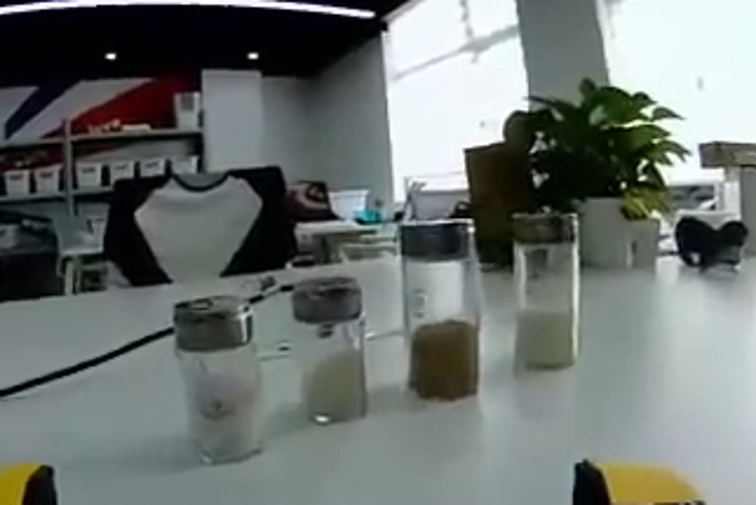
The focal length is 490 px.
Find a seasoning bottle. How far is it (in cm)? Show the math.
Location: (440, 278)
Edge pixels: (403, 311), (481, 307)
Size in pixels = sqrt((481 - 403)^2 + (311 - 307)^2) = 78 px
Real size: about 5.4 cm
Depth = focal length * real size / size in pixels = 490 * 5.4 / 78 = 33.9 cm
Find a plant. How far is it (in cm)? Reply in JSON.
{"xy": [602, 144], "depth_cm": 80.6}
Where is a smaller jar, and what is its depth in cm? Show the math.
Location: (217, 327)
Edge pixels: (185, 384), (260, 374)
Size in pixels = sqrt((260 - 185)^2 + (384 - 374)^2) = 76 px
Real size: about 4.1 cm
Depth = focal length * real size / size in pixels = 490 * 4.1 / 76 = 26.4 cm
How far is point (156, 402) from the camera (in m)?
0.345
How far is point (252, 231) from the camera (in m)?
1.154
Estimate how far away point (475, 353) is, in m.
0.329
